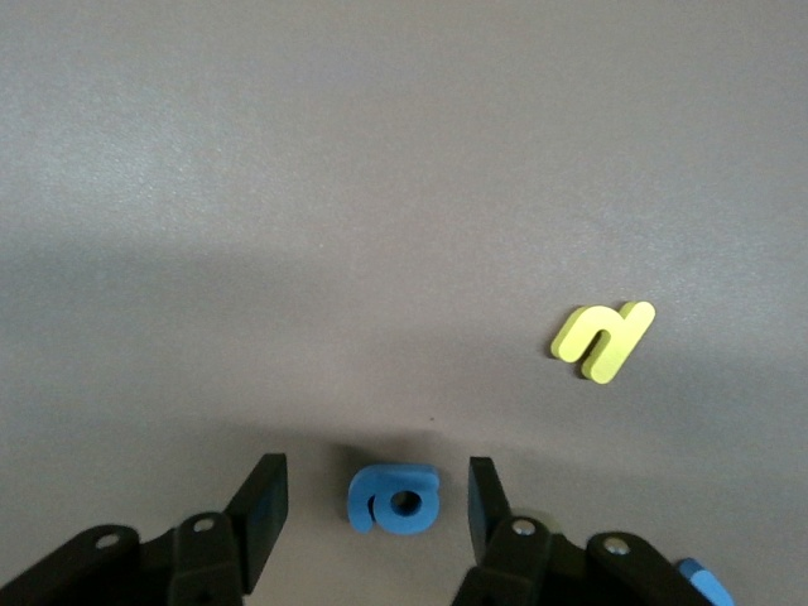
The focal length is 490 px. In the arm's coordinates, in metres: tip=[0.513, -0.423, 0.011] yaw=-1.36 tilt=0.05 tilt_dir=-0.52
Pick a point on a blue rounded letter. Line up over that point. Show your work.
Blue rounded letter: at (394, 496)
Spot straight below the gripper: (378, 480)
Error right in the picture: about 0.005 m
Error up in the picture: about -0.009 m
Picture right, in the arm's axes = (cos(yaw), sin(yaw)) = (cos(-1.36), sin(-1.36)) = (0.209, -0.978)
Picture up, in the arm's axes = (-sin(yaw), cos(yaw)) = (0.978, 0.209)
Move = error right * picture right + error up * picture up = 0.005 * (0.209, -0.978) + (-0.009) * (0.978, 0.209) = (-0.008, -0.007) m
Target = tip + move = (0.513, -0.423) + (-0.008, -0.007) = (0.505, -0.430) m
Distance to move = sqrt((-0.008)^2 + (-0.007)^2) = 0.011 m
Already lined up (within 0.02 m)? 0.011 < 0.02, so yes
